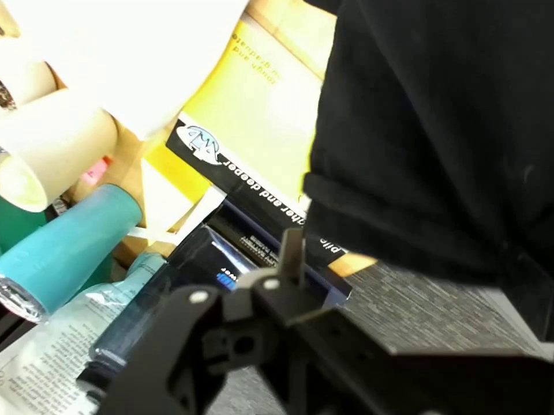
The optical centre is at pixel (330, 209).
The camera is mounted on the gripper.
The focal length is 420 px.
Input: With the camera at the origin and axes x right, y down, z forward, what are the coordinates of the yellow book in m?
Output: [-0.057, -0.099, 0.381]
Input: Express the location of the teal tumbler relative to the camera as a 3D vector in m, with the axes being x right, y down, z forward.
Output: [-0.308, 0.048, 0.503]
